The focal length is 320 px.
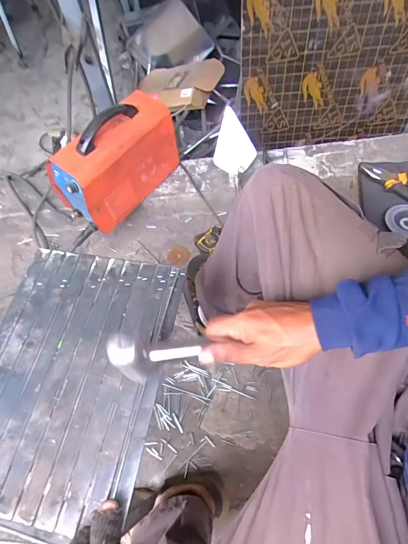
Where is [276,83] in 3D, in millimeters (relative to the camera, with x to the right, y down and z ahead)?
(211, -551, 947)

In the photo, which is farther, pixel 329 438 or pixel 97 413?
pixel 97 413

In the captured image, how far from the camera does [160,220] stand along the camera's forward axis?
1014 millimetres

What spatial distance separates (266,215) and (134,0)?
178.2 cm

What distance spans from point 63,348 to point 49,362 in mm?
24

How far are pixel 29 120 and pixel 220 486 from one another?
1897 millimetres

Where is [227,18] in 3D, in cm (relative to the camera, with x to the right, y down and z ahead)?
(9.9, -108.9, 139.4)

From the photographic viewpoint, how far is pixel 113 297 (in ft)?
1.601

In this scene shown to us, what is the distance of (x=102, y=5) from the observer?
5.491 feet

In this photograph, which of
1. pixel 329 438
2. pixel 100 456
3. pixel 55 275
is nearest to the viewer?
pixel 329 438

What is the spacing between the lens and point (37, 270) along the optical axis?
51.9 cm

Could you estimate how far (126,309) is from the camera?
0.476m

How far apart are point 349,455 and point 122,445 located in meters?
0.254

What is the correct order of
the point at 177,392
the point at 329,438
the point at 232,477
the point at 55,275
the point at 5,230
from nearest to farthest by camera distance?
the point at 329,438, the point at 55,275, the point at 232,477, the point at 177,392, the point at 5,230

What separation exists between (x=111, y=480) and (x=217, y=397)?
0.428m

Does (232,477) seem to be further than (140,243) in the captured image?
No

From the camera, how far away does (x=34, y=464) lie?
15.27 inches

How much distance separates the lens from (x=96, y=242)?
101.1 centimetres

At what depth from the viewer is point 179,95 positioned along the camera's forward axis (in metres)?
1.250

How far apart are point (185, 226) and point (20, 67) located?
1791 millimetres

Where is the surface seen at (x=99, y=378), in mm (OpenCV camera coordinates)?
(-139, 142, 433)

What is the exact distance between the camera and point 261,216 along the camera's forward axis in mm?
455

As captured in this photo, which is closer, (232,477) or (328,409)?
(328,409)
